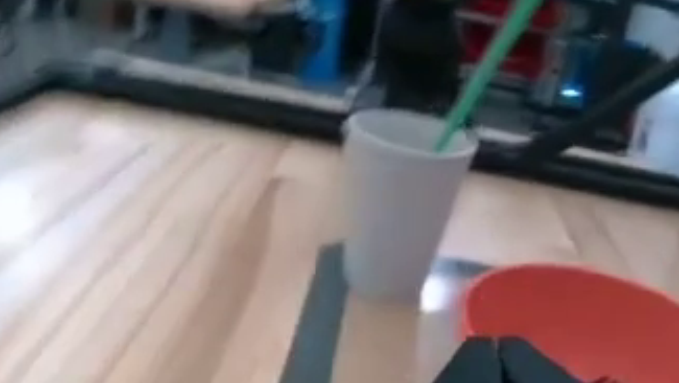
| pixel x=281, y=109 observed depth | 30.8 in. |
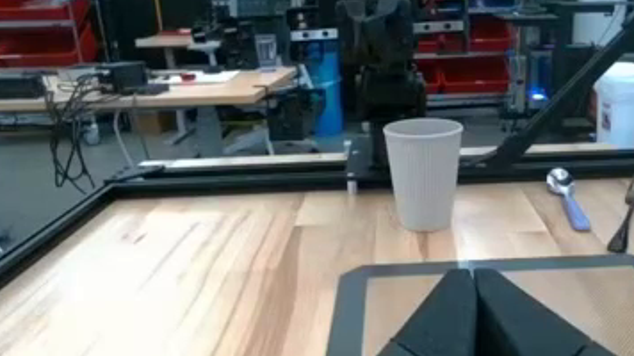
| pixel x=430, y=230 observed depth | 24.2 in. |
